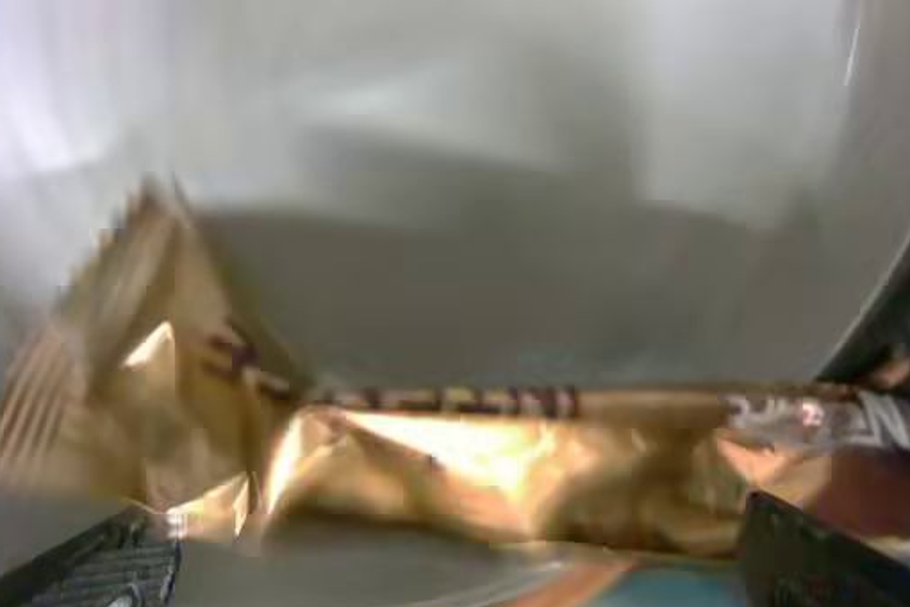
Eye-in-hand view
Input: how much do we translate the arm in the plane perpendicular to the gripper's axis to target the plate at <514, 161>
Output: 1.0 centimeters to the right and 5.3 centimeters up
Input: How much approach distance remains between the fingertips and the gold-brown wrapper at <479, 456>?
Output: 0.7 centimeters
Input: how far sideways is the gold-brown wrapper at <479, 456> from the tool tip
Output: 0.4 centimeters to the right
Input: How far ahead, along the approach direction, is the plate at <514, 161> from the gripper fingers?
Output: 3.1 centimeters
